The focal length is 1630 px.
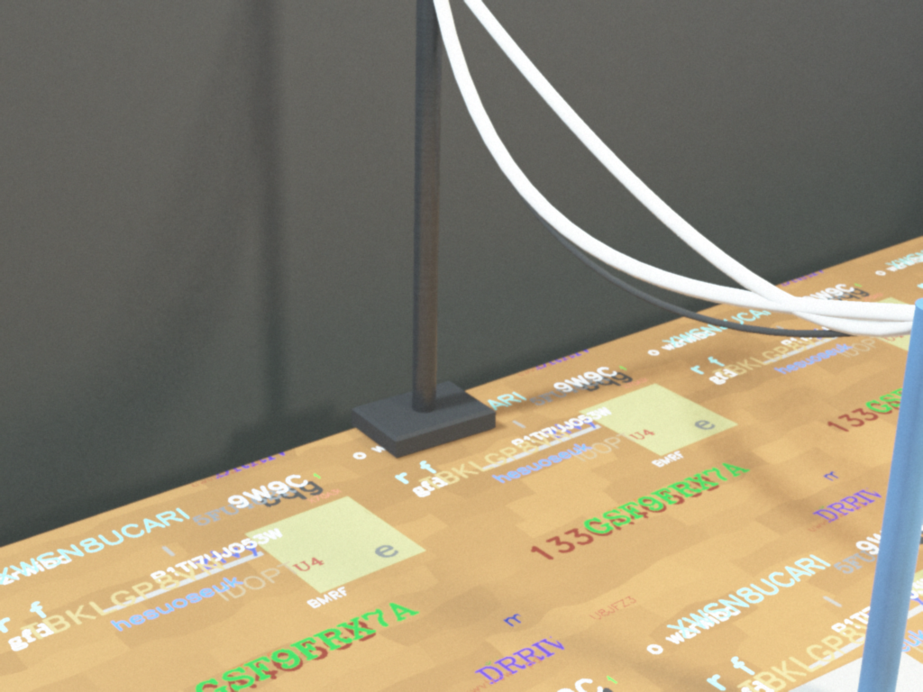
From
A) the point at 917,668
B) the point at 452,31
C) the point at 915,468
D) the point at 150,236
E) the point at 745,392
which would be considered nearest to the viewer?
the point at 915,468

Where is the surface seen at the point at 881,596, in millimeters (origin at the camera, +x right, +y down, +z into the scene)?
(183, 109, 710)

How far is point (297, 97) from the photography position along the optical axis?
3.448ft

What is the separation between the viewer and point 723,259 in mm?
755

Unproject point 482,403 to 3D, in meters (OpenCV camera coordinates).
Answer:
(0.013, 0.036, 1.027)

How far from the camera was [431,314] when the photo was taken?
986 mm

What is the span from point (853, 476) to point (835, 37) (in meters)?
0.531

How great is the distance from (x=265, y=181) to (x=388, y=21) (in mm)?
136

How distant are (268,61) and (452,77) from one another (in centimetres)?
15.3

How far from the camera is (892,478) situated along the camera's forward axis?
0.689 metres

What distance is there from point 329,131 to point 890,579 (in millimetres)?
522

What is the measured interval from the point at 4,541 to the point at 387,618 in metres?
0.314

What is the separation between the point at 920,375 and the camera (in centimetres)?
66.4

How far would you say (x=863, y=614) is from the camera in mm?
847

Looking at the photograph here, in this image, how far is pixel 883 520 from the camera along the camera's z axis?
700 mm

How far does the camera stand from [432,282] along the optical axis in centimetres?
97.7

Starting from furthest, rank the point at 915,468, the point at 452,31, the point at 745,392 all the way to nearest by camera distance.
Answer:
the point at 745,392
the point at 452,31
the point at 915,468

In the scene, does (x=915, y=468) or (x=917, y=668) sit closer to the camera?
(x=915, y=468)

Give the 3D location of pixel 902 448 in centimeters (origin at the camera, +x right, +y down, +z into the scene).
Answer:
(18.4, 4.3, 68.0)

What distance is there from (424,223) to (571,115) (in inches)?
6.33

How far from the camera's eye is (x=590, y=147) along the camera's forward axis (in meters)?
0.816

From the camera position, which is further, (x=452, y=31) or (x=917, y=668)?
(x=452, y=31)

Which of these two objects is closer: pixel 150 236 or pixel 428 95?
pixel 428 95
